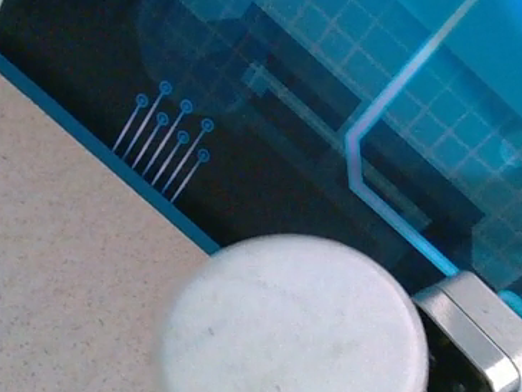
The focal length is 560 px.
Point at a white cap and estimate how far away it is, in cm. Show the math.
Location: (294, 342)
Edges: (159, 381), (425, 381)
Apparent size = 425 - 159 = 266 px
True size ≈ 3.5 cm
Distance from the camera = focal length * true size / apparent size = 560 * 3.5 / 266 = 7.4 cm
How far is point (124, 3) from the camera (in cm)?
70.0
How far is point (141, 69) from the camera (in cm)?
73.3
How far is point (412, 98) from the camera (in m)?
0.645
